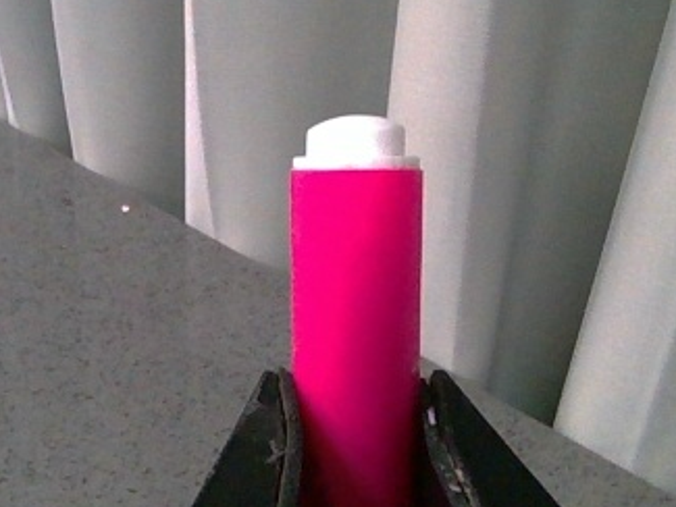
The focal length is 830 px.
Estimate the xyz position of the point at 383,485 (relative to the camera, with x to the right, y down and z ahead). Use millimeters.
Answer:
(5, 25, 90)

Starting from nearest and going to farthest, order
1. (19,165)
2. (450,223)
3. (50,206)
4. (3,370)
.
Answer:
(450,223), (3,370), (50,206), (19,165)

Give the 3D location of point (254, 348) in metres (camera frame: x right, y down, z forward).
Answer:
(-0.045, 0.051, 0.448)

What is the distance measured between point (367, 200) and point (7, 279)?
442 mm

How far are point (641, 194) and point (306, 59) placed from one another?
0.188 metres

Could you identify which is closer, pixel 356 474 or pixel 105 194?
pixel 356 474

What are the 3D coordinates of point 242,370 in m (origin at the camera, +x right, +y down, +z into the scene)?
(-0.050, 0.061, 0.430)

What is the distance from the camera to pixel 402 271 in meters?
0.088

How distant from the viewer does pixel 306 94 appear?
447 millimetres

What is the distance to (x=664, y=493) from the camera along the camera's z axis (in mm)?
387

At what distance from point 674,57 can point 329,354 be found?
25.4 cm

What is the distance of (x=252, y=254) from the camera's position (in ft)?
1.704

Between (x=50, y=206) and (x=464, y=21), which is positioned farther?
(x=50, y=206)

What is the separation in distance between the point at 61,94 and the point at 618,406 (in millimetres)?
455

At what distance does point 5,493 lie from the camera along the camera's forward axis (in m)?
0.349

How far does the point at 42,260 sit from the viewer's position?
0.499 m

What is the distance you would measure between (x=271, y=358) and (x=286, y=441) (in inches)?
14.18

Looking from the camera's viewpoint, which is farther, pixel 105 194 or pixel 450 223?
pixel 105 194

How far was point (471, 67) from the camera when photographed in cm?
33.7

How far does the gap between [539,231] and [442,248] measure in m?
0.050

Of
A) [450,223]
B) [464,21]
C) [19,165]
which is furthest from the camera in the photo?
[19,165]

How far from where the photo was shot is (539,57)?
1.165ft

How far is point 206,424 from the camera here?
39.5cm
